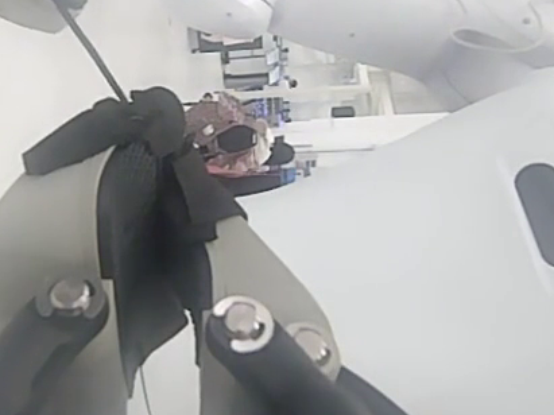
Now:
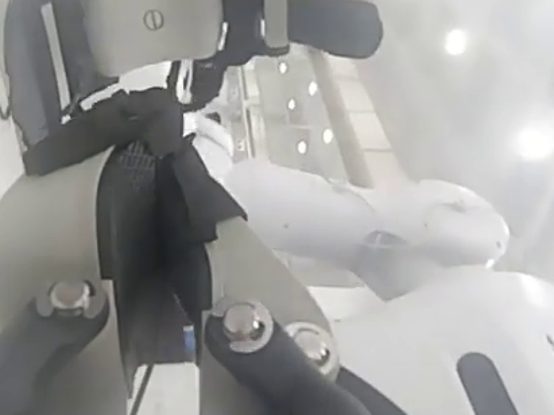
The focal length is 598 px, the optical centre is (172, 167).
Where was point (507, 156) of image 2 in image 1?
out of view
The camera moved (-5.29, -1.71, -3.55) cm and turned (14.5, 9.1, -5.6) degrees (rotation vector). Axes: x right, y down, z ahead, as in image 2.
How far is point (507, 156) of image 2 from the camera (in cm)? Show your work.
In image 1: out of view, so can't triangulate
Depth by eye ≈ 523.0 cm
